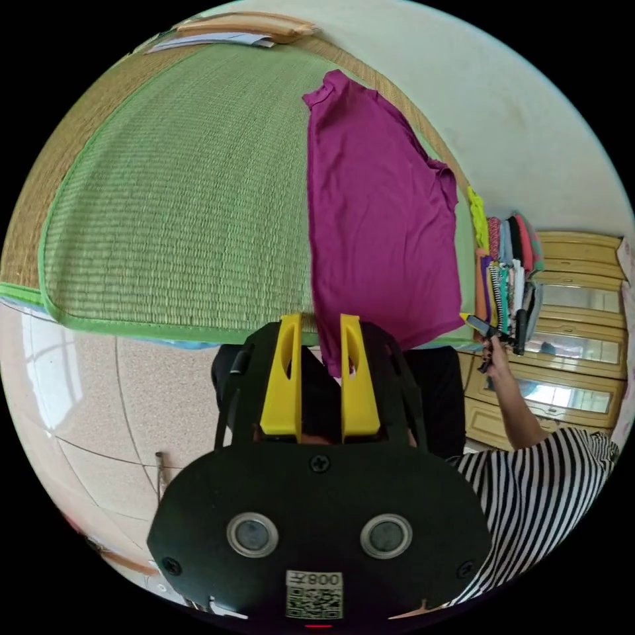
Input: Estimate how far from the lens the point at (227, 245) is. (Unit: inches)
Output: 8.1 in
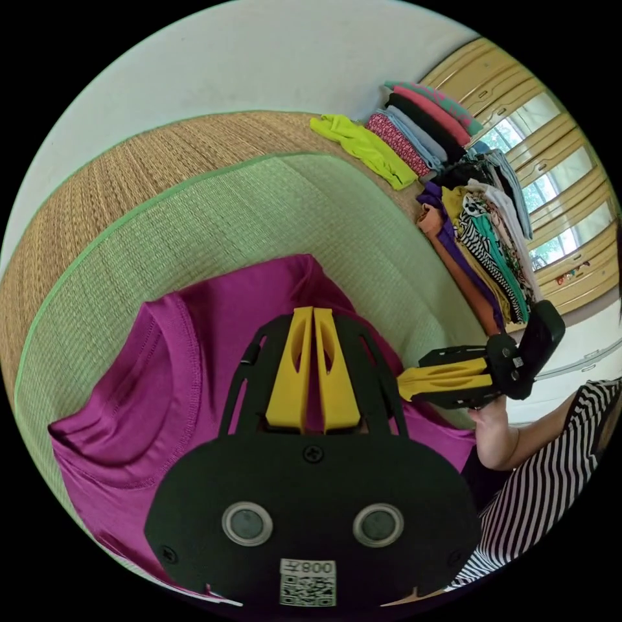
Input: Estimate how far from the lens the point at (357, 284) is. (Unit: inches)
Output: 10.4 in
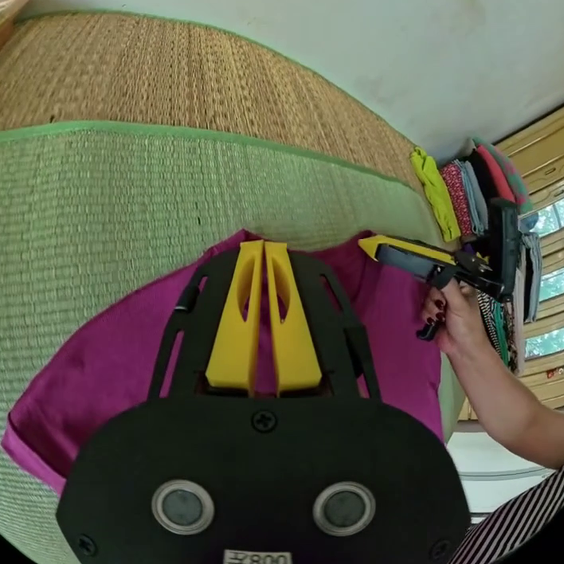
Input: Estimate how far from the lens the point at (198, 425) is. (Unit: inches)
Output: 1.9 in
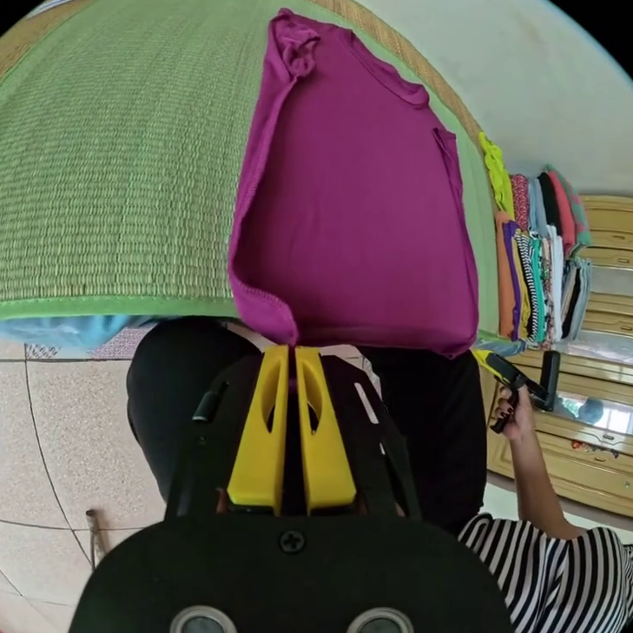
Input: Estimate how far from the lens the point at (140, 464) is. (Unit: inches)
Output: 28.2 in
